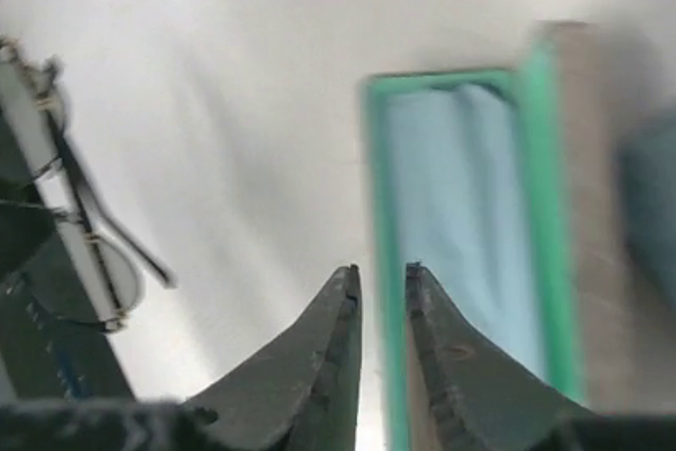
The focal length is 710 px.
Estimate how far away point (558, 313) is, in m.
0.26
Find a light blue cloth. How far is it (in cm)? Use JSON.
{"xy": [451, 125], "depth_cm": 28.5}
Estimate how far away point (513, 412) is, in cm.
7.4
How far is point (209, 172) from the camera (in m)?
0.40
